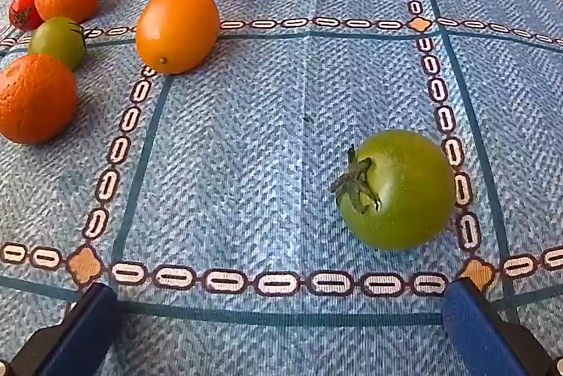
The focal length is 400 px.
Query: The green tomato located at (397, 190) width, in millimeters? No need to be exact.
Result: 33mm
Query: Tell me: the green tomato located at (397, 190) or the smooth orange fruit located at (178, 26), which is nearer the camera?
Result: the green tomato
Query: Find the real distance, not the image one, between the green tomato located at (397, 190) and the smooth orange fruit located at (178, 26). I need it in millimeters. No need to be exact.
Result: 109mm
